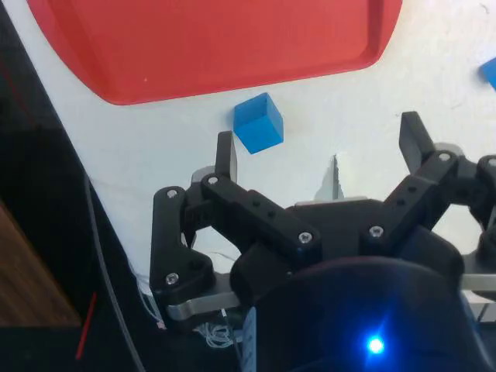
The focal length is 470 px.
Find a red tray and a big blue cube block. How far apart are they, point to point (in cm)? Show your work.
Red tray: at (136, 50), depth ~ 57.1 cm
Big blue cube block: at (259, 127), depth ~ 58.9 cm
Difference across the image ~ 17.3 cm
Depth difference = 58.9 - 57.1 = 1.8 cm
Straight-line distance = sqrt(difference across the image**2 + depth difference**2) = sqrt(17.3**2 + 1.8**2) = 17.4 cm
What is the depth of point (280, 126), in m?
0.616
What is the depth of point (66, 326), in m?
1.166
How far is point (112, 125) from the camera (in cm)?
66.2
